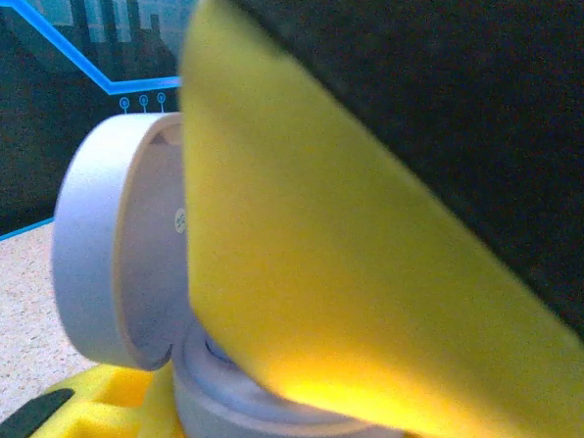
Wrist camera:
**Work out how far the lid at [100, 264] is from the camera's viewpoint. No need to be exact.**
Maybe 4 centimetres.

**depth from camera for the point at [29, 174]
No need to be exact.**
Its depth is about 49 centimetres.

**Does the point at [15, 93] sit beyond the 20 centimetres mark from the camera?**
Yes.

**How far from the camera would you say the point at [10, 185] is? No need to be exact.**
47 centimetres.

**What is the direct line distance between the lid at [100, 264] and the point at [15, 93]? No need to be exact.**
Straight line: 53 centimetres.

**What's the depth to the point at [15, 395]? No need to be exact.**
Roughly 26 centimetres from the viewpoint.

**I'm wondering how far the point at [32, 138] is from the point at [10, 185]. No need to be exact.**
My estimate is 7 centimetres.

